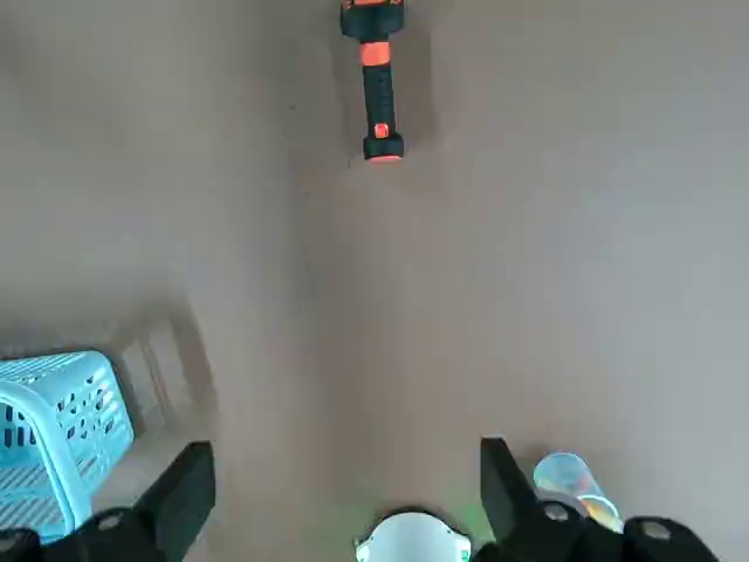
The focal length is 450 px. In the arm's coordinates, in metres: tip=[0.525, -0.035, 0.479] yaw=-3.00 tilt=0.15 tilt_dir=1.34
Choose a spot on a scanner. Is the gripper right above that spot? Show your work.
Scanner: pixel (375, 81)
Spot straight below the gripper: (389, 234)
Gap right in the image: about -0.014 m
Gap up in the image: about 0.181 m
Image right, in the arm's axes = (cos(yaw), sin(yaw)) = (cos(-3.00), sin(-3.00)) = (-0.990, -0.141)
Image up, in the arm's axes = (-sin(yaw), cos(yaw)) = (0.141, -0.990)
Move = gap right * image right + gap up * image up = -0.014 * (-0.990, -0.141) + 0.181 * (0.141, -0.990) = (0.039, -0.177) m
Target = tip + move = (0.525, -0.035) + (0.039, -0.177) = (0.564, -0.212) m
Length of the move = sqrt(0.039^2 + (-0.177)^2) = 0.181 m
Lined up (within 0.02 m)? 0.181 >= 0.02, so no
